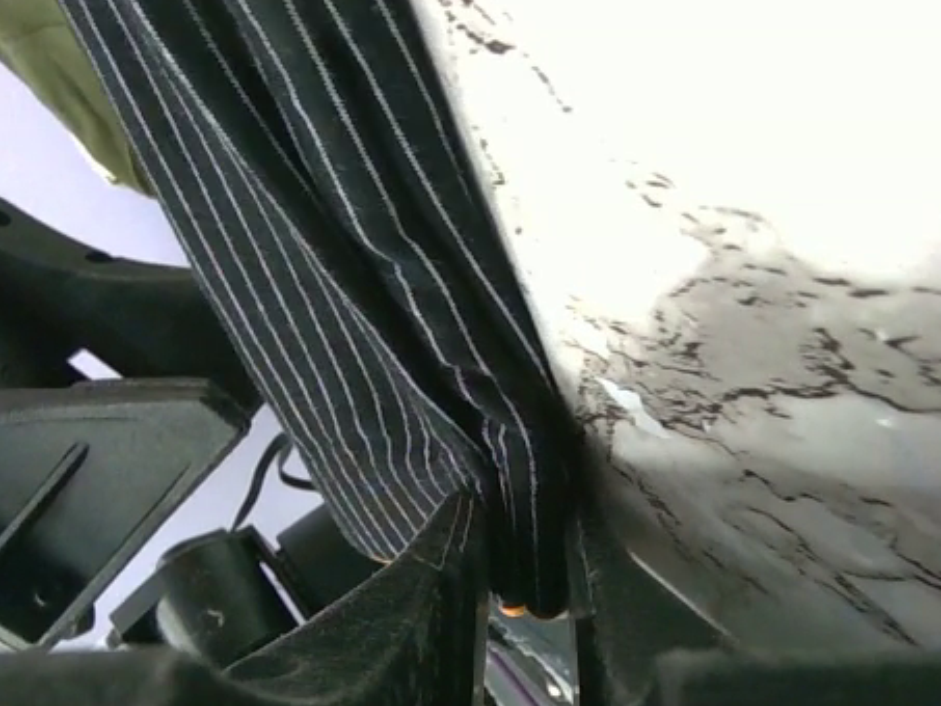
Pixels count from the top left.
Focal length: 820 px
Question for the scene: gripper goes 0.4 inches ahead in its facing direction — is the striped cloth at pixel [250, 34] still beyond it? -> yes
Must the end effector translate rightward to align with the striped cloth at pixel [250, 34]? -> no
